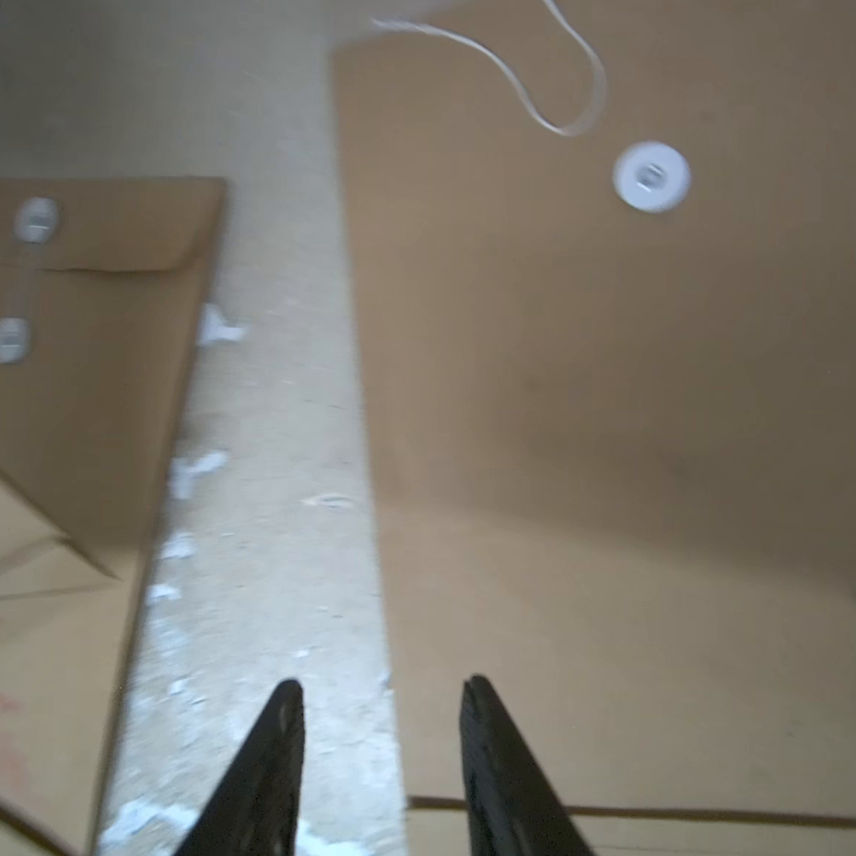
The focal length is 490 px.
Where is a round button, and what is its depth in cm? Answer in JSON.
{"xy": [651, 177], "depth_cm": 18.5}
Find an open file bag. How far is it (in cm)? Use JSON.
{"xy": [742, 445], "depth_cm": 16.7}
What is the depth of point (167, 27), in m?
0.266
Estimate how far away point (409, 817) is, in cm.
18.8
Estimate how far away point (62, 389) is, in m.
0.258
